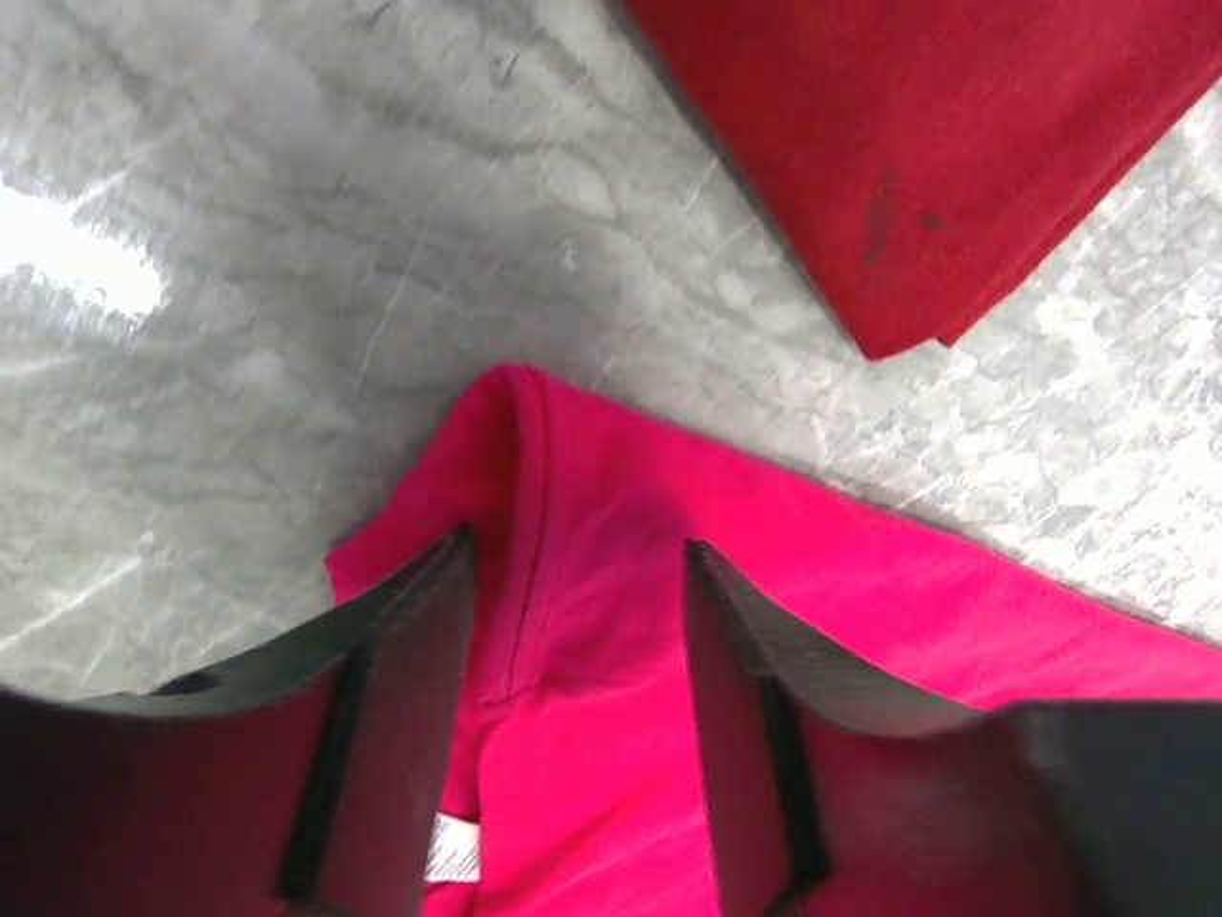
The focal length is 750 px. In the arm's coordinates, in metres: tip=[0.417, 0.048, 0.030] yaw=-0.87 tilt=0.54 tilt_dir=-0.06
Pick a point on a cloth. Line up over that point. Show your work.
Cloth: pixel (583, 495)
Going straight down, the gripper lands at: (565, 530)
Gap right in the picture ≈ 0.005 m
Gap up in the picture ≈ 0.005 m
Picture right, in the arm's axes = (cos(yaw), sin(yaw)) = (cos(-0.87), sin(-0.87)) = (0.645, -0.764)
Picture up, in the arm's axes = (-sin(yaw), cos(yaw)) = (0.764, 0.645)
Move = gap right × picture right + gap up × picture up = 0.005 × (0.645, -0.764) + 0.005 × (0.764, 0.645) = (0.007, -0.001) m
Goal = tip + move = (0.417, 0.048) + (0.007, -0.001) = (0.424, 0.047) m
Length of the move = √(0.007² + (-0.001)²) = 0.007 m
Lined up already (within 0.02 m)? 0.007 < 0.02, so yes
